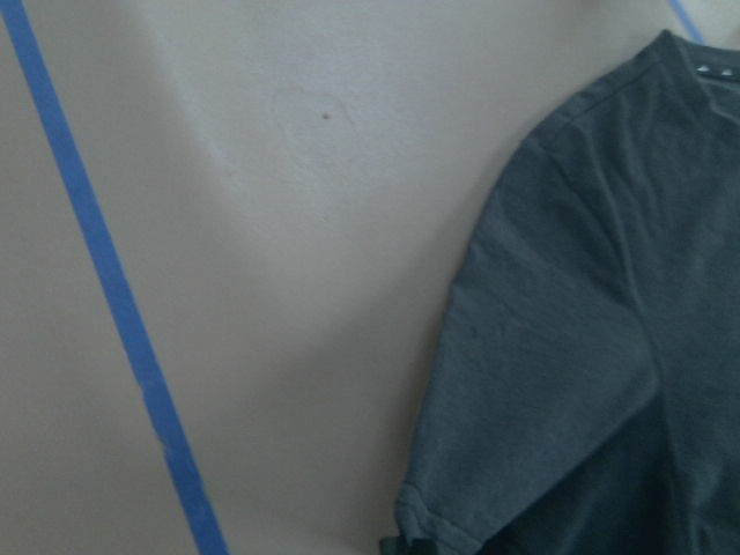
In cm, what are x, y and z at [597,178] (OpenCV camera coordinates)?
(12.5, -5.7, 29.8)

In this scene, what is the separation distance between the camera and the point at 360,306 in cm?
25.1

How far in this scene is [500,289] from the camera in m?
0.265

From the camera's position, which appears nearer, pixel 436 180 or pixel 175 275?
pixel 175 275

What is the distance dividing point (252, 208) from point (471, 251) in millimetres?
109

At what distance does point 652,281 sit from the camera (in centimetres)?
29.0

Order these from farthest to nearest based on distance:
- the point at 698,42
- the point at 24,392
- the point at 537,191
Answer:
the point at 698,42
the point at 537,191
the point at 24,392

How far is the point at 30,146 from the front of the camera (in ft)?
0.768

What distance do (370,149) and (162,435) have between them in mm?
166

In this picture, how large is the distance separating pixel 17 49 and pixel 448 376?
247mm

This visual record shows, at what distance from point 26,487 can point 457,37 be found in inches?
12.05

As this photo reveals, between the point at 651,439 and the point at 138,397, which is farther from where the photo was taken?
the point at 651,439

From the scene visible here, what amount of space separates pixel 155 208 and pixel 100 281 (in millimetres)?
40

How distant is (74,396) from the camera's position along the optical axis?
8.28 inches

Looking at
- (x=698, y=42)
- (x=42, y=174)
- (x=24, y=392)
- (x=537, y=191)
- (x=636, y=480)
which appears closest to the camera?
(x=24, y=392)

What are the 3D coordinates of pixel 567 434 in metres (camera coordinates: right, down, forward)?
(0.089, 0.070, 0.244)

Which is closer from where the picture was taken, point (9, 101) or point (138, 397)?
point (138, 397)

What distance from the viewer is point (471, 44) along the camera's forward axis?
31.7 cm

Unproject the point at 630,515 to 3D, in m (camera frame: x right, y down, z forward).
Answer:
(0.121, 0.109, 0.248)

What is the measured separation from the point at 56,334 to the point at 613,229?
0.889 feet

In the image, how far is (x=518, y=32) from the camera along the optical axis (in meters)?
0.330

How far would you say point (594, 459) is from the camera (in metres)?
0.248

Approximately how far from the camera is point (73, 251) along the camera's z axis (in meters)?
0.226
